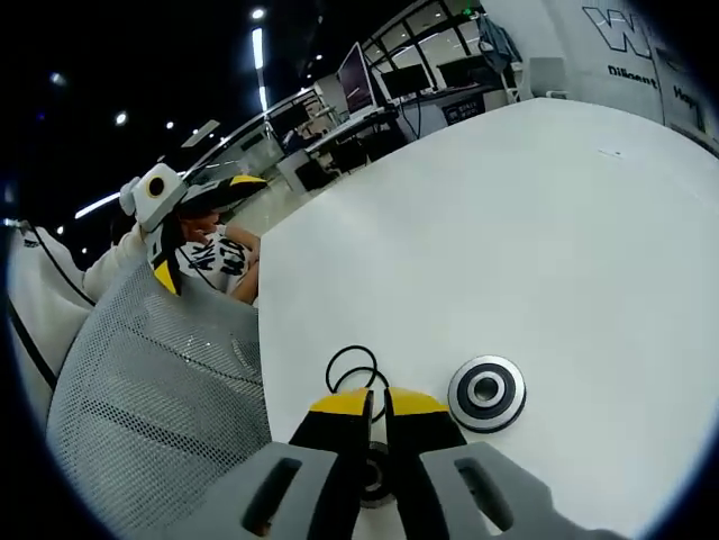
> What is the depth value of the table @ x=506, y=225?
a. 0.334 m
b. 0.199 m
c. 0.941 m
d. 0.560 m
b
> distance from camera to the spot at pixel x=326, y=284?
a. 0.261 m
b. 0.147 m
a
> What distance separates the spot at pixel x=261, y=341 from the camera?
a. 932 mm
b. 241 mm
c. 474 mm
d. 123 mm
b
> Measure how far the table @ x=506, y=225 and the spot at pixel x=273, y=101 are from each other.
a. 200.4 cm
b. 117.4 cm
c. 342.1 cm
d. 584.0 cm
d
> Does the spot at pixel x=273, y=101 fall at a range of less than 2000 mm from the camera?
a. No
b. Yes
a
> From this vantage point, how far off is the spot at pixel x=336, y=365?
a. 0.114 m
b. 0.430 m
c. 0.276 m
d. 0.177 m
d
